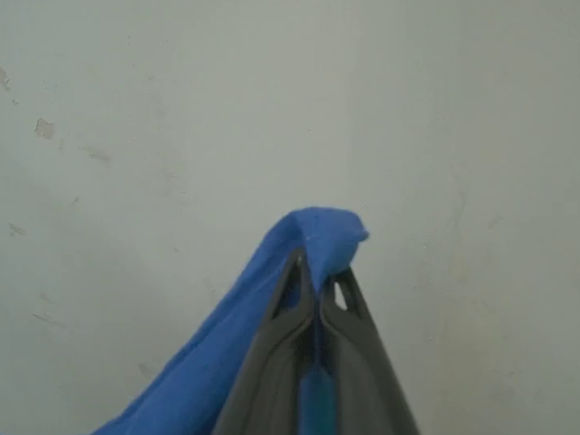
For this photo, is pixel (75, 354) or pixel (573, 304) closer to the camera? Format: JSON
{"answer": "pixel (573, 304)"}

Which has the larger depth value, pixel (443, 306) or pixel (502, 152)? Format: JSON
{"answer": "pixel (443, 306)"}

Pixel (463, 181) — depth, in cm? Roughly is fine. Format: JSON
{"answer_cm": 29}

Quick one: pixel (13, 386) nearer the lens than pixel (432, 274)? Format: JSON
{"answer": false}

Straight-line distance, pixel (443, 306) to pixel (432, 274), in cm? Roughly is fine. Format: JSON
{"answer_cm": 3}

